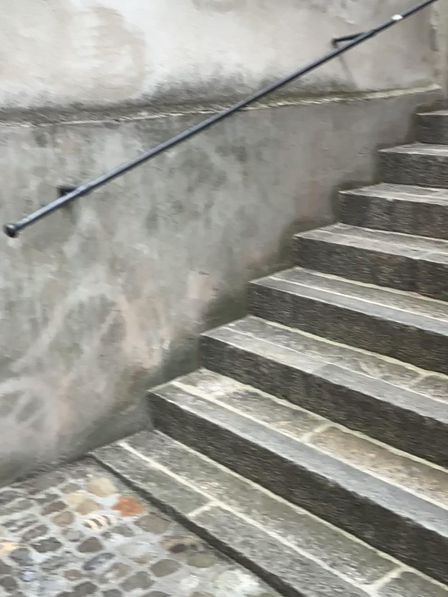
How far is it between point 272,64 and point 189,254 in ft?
3.25

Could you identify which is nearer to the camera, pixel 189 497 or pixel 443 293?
pixel 189 497

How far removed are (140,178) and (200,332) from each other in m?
0.72

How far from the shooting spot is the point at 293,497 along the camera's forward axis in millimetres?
2546

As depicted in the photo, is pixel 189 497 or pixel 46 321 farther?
pixel 46 321

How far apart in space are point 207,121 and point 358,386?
130cm

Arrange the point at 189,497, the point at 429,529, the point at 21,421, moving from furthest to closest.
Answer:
the point at 21,421, the point at 189,497, the point at 429,529

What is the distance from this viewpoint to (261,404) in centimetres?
291

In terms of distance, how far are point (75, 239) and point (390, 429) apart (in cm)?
133

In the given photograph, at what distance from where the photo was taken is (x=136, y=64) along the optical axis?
3.02 m

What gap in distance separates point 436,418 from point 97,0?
1967 mm

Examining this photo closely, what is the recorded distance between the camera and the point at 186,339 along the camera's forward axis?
3296mm

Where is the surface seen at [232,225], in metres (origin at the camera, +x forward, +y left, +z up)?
(3.40, -0.04, 0.33)

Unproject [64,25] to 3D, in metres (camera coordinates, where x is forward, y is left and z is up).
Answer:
(2.79, 0.60, 1.03)

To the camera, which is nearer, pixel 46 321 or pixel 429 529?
pixel 429 529

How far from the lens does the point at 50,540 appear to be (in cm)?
246

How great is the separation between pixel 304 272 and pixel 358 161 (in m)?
0.82

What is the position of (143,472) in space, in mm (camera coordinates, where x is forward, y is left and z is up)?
(2815, 294, -629)

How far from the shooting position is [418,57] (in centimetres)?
409

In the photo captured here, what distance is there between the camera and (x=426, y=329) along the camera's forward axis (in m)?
2.82

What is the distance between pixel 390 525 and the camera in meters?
2.28

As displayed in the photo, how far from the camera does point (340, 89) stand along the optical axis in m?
3.74

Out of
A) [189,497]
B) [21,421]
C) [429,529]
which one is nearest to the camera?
[429,529]
